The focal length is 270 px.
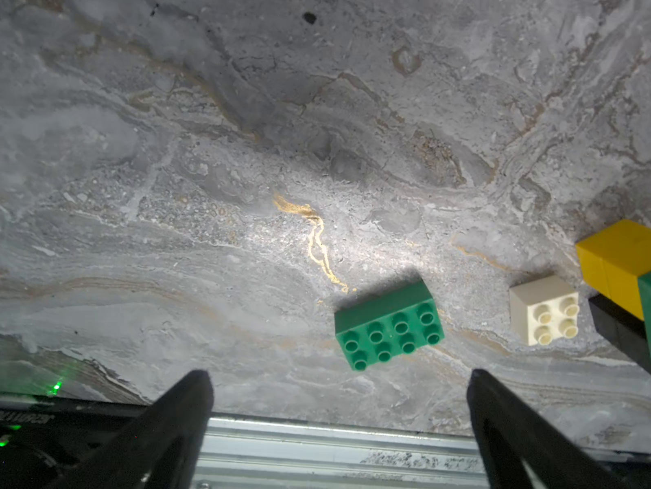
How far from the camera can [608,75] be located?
0.13m

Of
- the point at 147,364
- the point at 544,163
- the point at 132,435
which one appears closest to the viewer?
the point at 132,435

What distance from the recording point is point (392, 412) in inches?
9.17

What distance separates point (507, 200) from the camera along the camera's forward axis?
15.9 cm

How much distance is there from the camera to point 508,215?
163mm

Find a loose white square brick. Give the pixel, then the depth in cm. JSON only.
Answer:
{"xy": [545, 315], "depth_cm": 16.6}

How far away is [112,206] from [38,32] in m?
0.08

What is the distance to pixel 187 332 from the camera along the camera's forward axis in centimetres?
19.6

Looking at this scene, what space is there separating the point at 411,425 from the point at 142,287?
0.766ft

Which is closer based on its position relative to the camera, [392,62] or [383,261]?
[392,62]

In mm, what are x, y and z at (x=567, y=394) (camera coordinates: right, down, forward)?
(208, 120, 228)

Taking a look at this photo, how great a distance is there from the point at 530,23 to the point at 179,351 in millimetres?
277

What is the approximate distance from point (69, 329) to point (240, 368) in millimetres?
114

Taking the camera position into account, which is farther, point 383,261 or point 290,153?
point 383,261

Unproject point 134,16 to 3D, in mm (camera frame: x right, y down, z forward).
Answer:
(-86, -96, 124)

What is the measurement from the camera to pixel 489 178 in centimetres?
15.4

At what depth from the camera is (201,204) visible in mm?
159

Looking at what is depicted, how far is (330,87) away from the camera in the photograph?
13.5cm
